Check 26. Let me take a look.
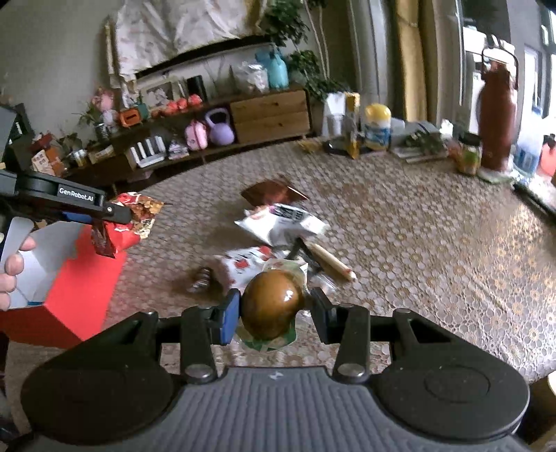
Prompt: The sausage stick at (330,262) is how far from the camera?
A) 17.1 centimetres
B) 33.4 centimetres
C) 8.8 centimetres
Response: B

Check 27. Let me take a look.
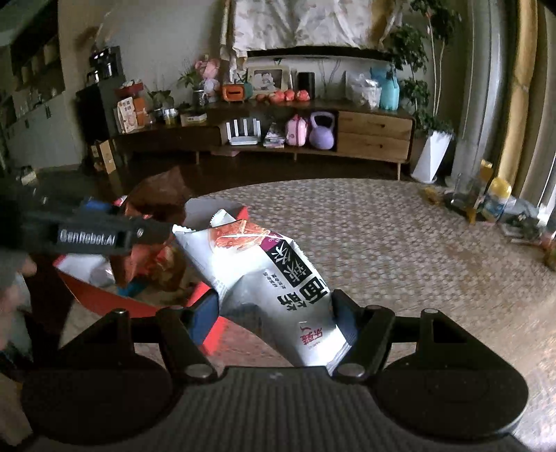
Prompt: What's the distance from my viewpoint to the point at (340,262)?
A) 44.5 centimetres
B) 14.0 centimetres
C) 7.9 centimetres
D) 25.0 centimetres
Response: A

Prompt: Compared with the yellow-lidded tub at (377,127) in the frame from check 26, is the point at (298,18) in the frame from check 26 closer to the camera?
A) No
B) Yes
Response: A

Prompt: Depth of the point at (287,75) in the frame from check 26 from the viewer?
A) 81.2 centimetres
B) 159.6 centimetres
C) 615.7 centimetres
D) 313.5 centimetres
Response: B

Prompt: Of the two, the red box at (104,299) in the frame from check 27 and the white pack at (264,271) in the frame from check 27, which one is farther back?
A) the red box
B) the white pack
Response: A

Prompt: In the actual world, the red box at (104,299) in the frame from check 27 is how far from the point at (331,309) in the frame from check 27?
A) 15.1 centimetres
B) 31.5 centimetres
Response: B

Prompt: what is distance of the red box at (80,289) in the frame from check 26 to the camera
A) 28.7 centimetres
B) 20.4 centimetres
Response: A

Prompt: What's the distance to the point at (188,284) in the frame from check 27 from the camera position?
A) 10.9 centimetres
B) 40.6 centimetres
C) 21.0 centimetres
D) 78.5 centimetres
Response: B

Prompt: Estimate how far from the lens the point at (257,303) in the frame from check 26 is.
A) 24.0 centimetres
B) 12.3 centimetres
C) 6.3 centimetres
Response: B

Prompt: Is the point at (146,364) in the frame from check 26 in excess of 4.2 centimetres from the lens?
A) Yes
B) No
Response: A

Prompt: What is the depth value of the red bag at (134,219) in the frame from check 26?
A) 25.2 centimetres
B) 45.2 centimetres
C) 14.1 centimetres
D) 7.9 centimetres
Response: A

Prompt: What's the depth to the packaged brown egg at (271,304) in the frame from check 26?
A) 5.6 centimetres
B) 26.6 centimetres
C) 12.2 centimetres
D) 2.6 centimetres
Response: C

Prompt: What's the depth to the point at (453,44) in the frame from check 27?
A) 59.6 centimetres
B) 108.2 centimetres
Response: B

